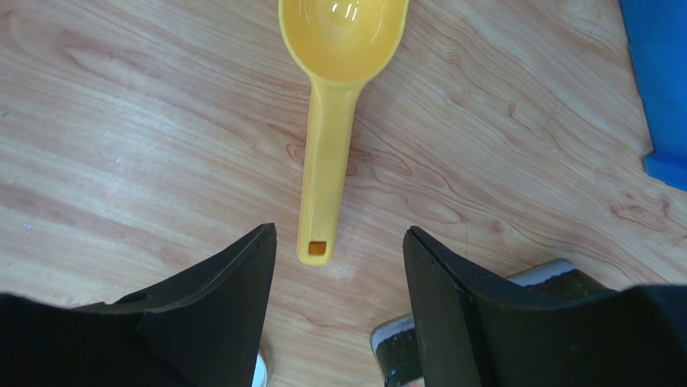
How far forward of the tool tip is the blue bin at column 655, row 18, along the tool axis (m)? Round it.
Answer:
Around 0.12 m
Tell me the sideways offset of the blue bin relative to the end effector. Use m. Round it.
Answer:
0.18 m right
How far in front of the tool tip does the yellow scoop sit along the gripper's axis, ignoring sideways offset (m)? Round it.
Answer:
Around 0.09 m
